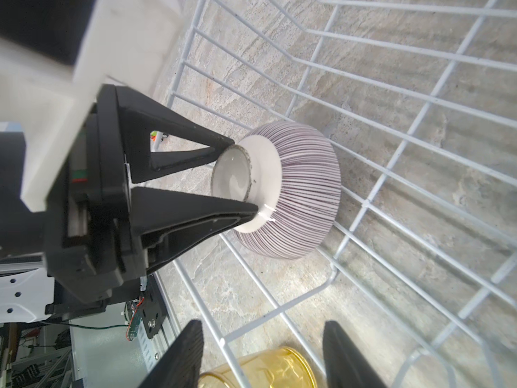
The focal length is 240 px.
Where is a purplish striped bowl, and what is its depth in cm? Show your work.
Position in the image: (304, 198)
Edges: (250, 133), (316, 247)
Size in the image = √((316 - 250)² + (247 - 133)²) = 132 px
Actual size ≈ 9.4 cm
Depth = focal length · actual size / size in the image = 240 · 9.4 / 132 = 17.1 cm
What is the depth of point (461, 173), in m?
0.162
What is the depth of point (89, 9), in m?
0.057
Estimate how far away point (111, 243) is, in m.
0.109
